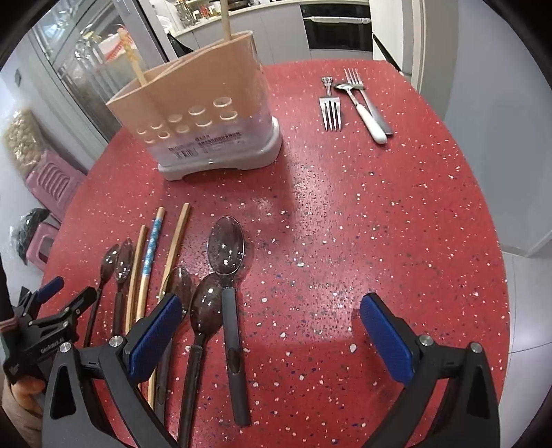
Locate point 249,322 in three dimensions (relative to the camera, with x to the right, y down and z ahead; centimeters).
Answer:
(-1.5, 6.4, 14.7)

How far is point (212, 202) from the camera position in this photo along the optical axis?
211 millimetres

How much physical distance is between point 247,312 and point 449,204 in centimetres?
20.4

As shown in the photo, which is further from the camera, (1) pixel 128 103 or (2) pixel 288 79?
(2) pixel 288 79

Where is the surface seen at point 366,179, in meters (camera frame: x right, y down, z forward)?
(0.091, -0.052, 0.181)

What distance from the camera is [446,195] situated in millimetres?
151

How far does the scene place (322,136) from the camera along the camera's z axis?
0.22m

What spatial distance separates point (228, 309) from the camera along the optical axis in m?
0.15

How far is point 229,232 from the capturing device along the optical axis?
17.6cm

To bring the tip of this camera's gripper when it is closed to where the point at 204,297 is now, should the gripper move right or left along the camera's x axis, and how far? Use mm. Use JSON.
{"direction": "left", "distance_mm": 54}

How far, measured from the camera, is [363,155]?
0.20 metres

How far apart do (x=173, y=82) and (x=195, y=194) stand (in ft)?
0.41

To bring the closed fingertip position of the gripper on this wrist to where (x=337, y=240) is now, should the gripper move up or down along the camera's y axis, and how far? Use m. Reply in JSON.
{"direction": "up", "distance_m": 0.033}

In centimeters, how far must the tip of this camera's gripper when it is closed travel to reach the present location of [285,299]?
2.4

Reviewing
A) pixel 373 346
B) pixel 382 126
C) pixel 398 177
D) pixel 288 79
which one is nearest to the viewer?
pixel 373 346

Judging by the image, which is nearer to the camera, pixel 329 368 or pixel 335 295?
pixel 329 368

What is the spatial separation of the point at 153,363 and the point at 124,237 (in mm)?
214

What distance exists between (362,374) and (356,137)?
9.08 inches

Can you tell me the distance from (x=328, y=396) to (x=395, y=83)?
0.46 metres

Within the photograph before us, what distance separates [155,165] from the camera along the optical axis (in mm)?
283

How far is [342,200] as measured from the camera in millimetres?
176

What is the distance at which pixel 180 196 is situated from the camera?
0.23 m

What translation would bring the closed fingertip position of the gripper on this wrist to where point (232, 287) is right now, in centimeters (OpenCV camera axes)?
(-3.0, 0.4, 2.9)

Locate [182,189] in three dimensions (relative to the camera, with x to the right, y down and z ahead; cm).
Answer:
(-10.5, -5.5, 23.5)

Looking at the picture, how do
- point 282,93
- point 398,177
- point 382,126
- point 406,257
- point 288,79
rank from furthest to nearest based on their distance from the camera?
point 288,79 > point 282,93 > point 382,126 > point 398,177 > point 406,257

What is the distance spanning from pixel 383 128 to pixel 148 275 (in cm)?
30.5

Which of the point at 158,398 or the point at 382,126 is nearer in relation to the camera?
the point at 158,398
